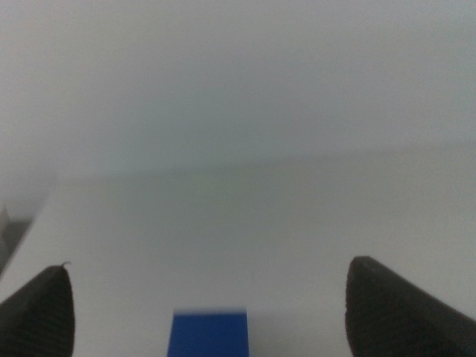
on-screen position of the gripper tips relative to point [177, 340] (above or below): above
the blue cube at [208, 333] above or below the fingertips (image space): below
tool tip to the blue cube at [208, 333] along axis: 5.4 inches
